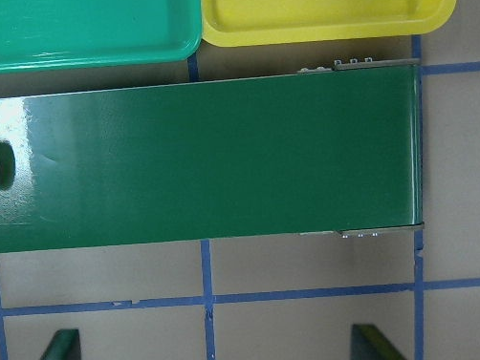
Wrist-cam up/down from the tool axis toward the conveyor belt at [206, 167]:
up
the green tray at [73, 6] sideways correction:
0.125 m to the left
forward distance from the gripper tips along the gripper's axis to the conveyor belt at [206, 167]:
0.268 m
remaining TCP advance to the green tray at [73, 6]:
0.332 m
